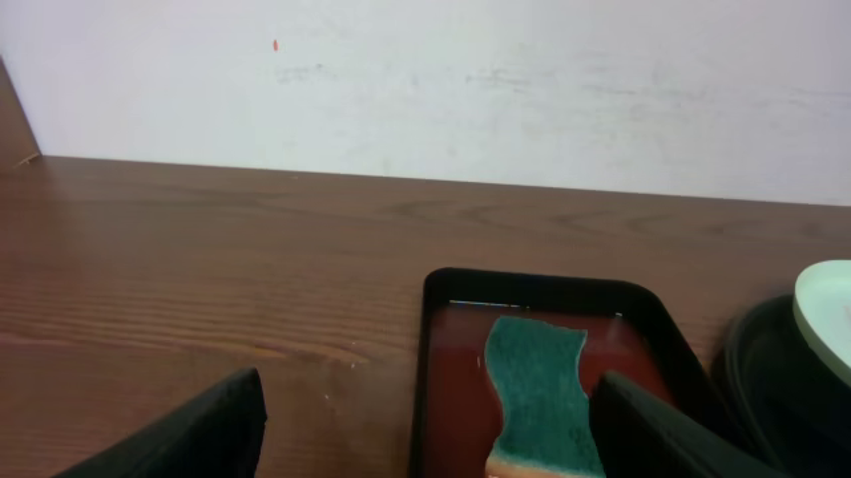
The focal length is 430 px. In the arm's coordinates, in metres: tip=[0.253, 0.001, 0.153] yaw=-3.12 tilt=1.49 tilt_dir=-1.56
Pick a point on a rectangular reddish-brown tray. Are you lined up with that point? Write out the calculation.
Rectangular reddish-brown tray: pixel (458, 359)
Spot straight below the gripper: below the picture
Offset right in the picture ~ 0.034 m
Offset up in the picture ~ 0.165 m
Picture right, in the arm's axes = (cos(yaw), sin(yaw)) = (cos(-3.12), sin(-3.12)) = (-1.000, -0.022)
Picture up, in the arm's axes = (-sin(yaw), cos(yaw)) = (0.022, -1.000)
Move = offset right * picture right + offset up * picture up = 0.034 * (-1.000, -0.022) + 0.165 * (0.022, -1.000) = (-0.030, -0.166) m
Goal = tip + move = (0.253, 0.001) + (-0.030, -0.166) = (0.223, -0.165) m
Distance to move = sqrt((-0.030)**2 + (-0.166)**2) = 0.169 m
Lined up (within 0.02 m)? 0.169 >= 0.02, so no
